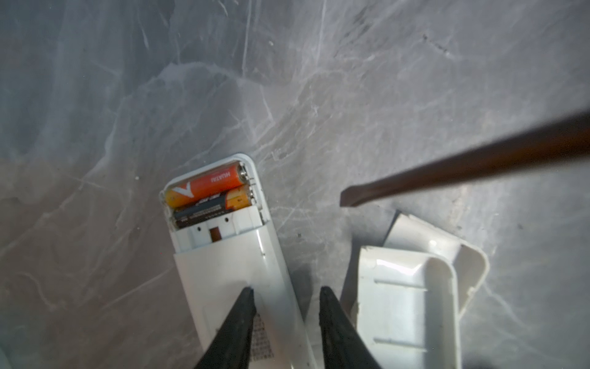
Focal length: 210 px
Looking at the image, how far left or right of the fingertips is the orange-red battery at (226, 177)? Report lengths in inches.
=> Left: 1.1 in
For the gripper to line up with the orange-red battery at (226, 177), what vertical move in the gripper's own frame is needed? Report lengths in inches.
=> Up: 1.7 in
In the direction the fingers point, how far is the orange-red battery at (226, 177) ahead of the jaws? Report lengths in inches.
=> About 1.2 in
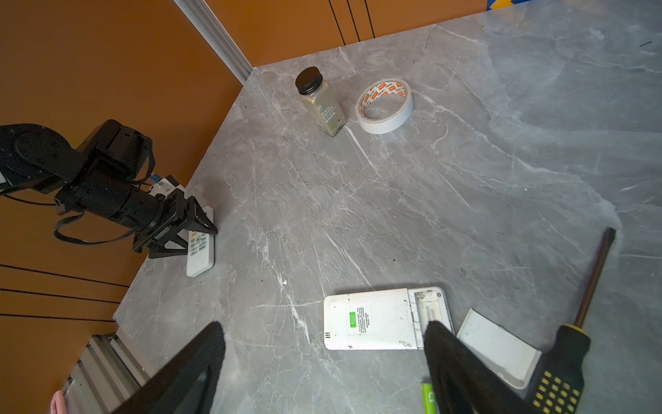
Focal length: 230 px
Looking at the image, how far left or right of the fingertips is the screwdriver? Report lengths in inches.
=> Right: 7.2 in
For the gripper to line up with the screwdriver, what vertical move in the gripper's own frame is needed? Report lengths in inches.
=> Down: 4.4 in
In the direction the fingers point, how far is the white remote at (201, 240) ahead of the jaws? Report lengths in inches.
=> About 12.2 in
